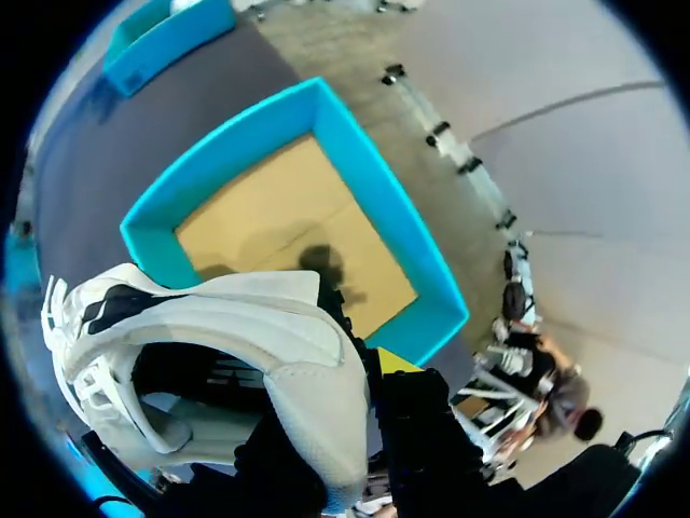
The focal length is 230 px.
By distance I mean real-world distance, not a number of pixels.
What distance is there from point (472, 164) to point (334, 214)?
1.302m

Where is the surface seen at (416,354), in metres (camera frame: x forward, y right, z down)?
(0.284, 0.077, 0.120)

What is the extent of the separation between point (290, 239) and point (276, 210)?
50 millimetres

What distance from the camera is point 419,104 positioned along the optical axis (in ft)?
3.891

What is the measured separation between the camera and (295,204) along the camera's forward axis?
338 millimetres

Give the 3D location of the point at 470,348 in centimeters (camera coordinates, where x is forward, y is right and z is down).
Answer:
(150.2, 84.4, 62.7)

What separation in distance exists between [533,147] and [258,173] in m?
1.244

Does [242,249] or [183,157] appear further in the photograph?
[242,249]

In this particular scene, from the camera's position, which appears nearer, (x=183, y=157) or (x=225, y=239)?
(x=183, y=157)

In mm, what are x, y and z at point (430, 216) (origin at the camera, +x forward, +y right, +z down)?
(1271, 418, -289)

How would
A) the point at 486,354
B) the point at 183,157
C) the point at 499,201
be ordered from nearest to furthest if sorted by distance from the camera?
the point at 183,157
the point at 499,201
the point at 486,354

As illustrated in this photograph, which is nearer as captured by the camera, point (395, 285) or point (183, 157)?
point (183, 157)

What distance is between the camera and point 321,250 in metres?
0.357

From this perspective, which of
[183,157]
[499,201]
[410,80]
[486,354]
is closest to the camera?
[183,157]

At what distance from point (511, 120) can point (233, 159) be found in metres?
1.210

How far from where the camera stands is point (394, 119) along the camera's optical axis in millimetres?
1153

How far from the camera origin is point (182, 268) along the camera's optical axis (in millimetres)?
263

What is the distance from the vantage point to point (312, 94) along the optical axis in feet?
0.720

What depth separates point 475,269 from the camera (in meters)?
1.425

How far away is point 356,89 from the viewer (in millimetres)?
1072

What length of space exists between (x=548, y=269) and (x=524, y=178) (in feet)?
2.558

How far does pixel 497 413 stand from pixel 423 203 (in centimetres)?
125.6

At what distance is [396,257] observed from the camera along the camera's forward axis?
0.380m
